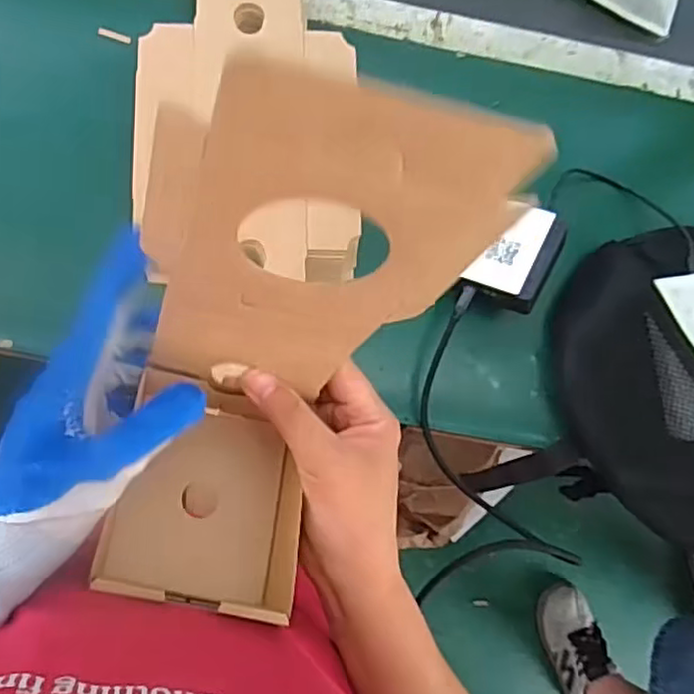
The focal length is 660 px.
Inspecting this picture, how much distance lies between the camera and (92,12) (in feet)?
1.83

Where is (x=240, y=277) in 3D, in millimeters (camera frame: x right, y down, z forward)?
(-44, -28, 252)

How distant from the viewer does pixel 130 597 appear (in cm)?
29.2

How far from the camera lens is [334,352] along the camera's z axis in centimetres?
31.9

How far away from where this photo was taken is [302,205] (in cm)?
21.3

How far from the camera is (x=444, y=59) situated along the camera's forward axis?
2.087 feet

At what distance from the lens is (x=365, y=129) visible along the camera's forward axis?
181mm

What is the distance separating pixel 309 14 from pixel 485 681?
1255 mm

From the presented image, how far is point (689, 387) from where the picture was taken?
594mm

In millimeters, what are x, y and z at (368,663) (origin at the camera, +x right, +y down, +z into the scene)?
(7, 158, 337)

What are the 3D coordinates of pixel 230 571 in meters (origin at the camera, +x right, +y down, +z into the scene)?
(-0.069, 0.123, 0.360)

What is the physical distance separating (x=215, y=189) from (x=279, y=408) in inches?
6.05

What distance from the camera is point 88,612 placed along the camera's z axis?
0.28 metres

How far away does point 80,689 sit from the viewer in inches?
9.20
